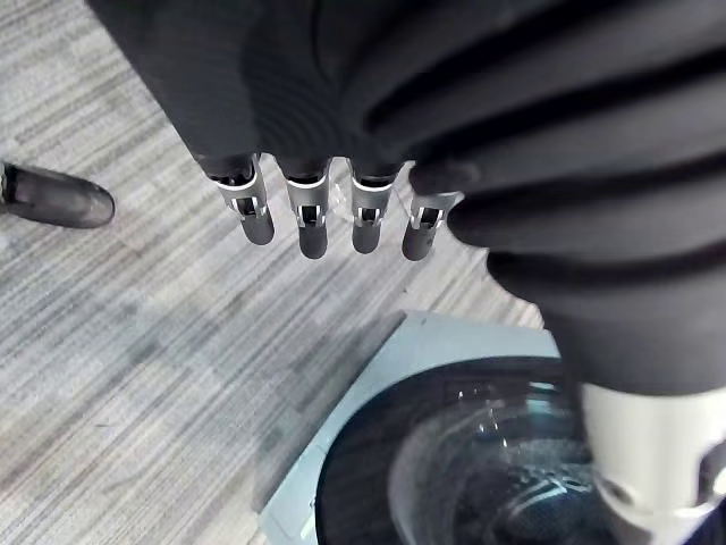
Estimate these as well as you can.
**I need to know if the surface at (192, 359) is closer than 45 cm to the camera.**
no

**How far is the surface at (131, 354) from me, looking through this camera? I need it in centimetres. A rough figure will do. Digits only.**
54

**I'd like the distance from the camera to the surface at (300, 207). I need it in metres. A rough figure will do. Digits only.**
0.15

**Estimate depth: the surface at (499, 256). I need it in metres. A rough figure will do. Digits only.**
0.08

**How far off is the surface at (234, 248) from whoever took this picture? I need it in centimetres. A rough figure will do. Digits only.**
60

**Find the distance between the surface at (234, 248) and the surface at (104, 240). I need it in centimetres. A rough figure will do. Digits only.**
18

